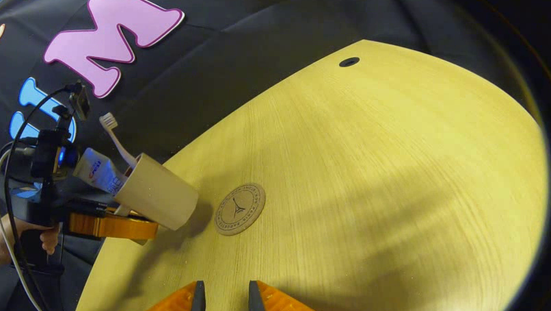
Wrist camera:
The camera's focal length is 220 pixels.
Measured from the camera, the dark printed emblem near x=240, y=208 is 11.4 inches away.
The spot at pixel x=374, y=249 appears at a camera distance of 6.1 inches.
Relative to the spot at pixel x=122, y=231, the spot at pixel x=323, y=81 is further back by 9.5 inches.
Of the spot at pixel x=338, y=167 and the spot at pixel x=346, y=199, the one farther from the camera is the spot at pixel x=338, y=167.
When the spot at pixel x=288, y=287 and the spot at pixel x=217, y=257 are compared by camera distance, the farther is the spot at pixel x=217, y=257.
A straight line from the spot at pixel x=217, y=257 to the dark printed emblem near x=240, y=208 would be 3.3 inches long.
